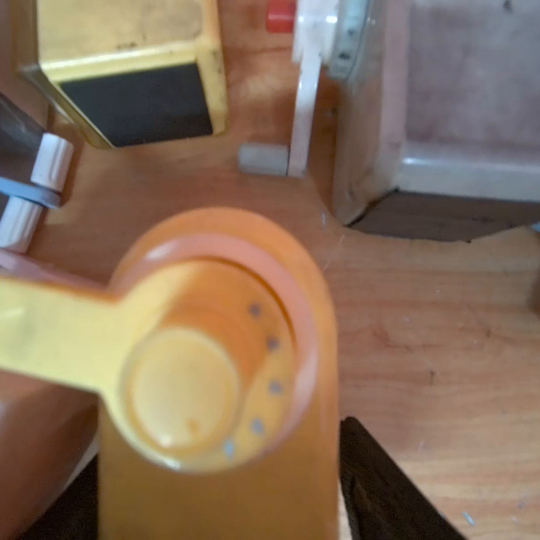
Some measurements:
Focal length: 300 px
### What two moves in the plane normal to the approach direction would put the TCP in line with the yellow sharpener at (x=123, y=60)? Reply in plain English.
Shift 3.4 centimetres left and 9.8 centimetres up.

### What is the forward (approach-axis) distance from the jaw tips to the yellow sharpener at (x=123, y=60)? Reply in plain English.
3.6 centimetres from the fingertips.

